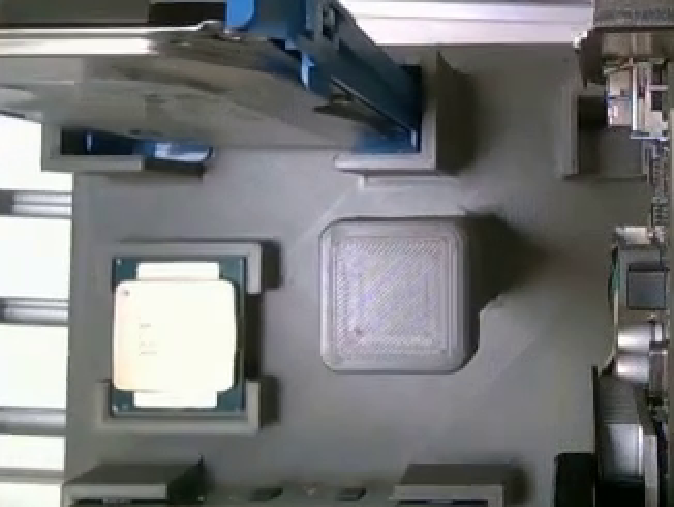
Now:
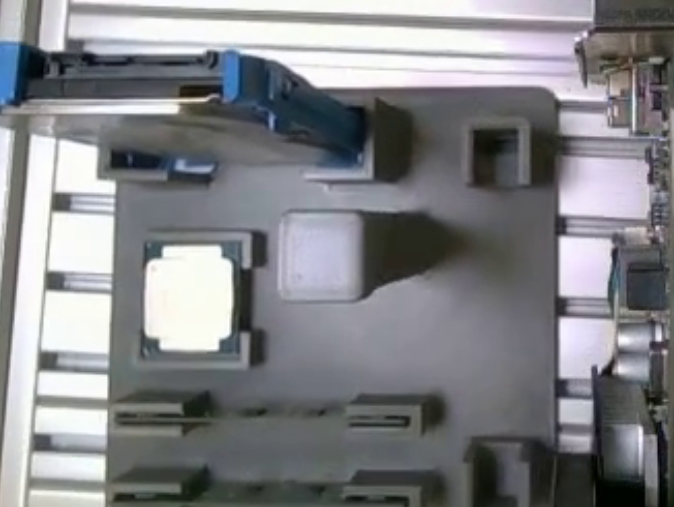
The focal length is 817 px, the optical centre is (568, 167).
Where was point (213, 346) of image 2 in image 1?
[209, 401]
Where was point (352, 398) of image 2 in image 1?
[402, 472]
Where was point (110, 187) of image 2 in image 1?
[66, 181]
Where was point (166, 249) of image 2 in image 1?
[143, 267]
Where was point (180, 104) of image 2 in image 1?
[153, 37]
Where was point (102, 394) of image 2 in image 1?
[56, 464]
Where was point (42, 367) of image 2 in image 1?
out of view
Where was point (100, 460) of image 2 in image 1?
out of view
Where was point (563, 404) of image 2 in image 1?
out of view
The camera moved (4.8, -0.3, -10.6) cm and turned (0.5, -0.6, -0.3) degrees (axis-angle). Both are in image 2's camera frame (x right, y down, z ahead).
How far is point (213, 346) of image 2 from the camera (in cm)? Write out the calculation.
In image 1: (209, 401)
Lens distortion: small
With the camera's turn undone = (209, 401) rotated by (-0.5, 0.6, 0.3) degrees = (217, 406)
Parallax in y = 406 - 346 = 60 px
Pixels from centre = 406 - 167 = 239 px
Depth = (focal length · move down - pixels from centre · move ahead) / parallax = (817 · (-0.3) - 239 · (-10.6)) / 60 = (-245.1 - (-2533.4)) / 60 = 2288.3 / 60 = 38.1 cm
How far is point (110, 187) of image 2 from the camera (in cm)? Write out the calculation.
In image 1: (66, 181)
Lens distortion: too large to triangulate
Depth ≈ 40.8 cm
